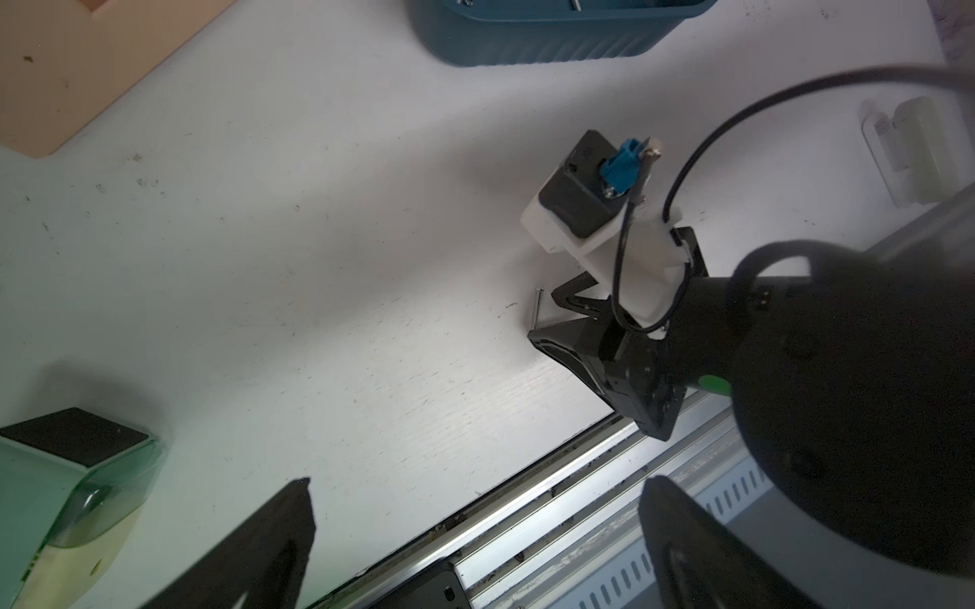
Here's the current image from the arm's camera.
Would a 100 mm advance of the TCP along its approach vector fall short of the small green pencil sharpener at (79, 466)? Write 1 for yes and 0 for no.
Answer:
0
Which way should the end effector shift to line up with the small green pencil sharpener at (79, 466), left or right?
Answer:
Relative to my fingers, the small green pencil sharpener at (79, 466) is on my left.
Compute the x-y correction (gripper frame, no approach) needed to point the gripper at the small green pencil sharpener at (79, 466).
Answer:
The in-plane displacement from the gripper axis to the small green pencil sharpener at (79, 466) amounts to 200 mm left and 57 mm down.
